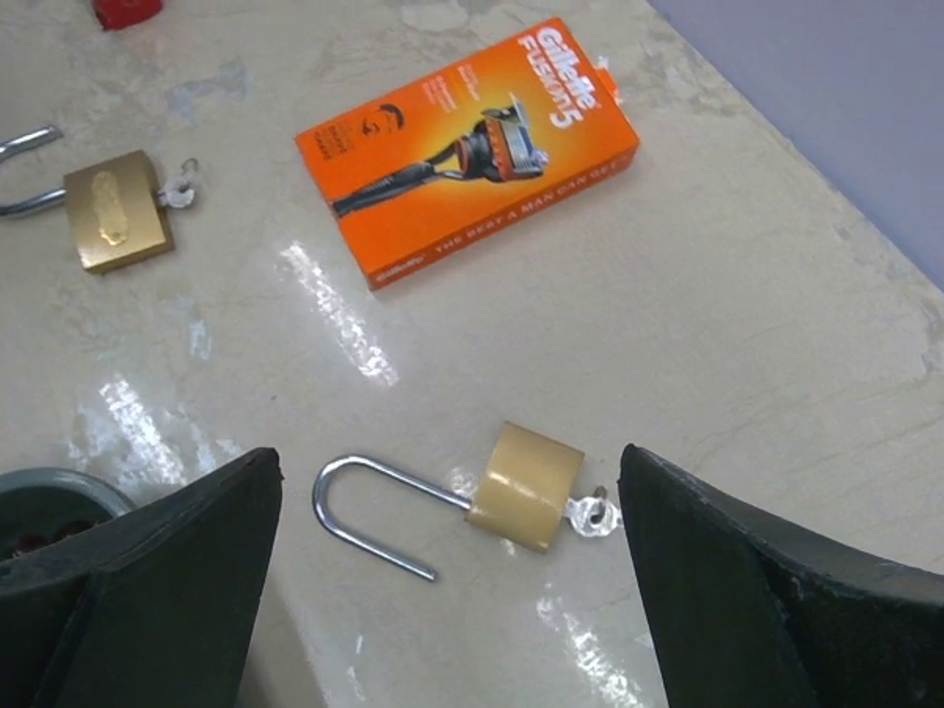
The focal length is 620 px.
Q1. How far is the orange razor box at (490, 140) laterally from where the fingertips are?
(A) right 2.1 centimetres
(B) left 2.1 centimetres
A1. A

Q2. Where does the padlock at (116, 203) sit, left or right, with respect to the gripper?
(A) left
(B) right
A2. A

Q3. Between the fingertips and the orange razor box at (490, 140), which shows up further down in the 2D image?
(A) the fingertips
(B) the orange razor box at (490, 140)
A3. A

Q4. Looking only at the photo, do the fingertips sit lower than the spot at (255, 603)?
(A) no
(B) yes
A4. A

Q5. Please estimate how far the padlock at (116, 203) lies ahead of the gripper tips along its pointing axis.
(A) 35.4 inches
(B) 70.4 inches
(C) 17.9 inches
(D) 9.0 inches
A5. D

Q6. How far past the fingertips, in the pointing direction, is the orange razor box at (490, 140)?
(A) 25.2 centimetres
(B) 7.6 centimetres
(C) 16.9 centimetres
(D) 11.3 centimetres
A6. A

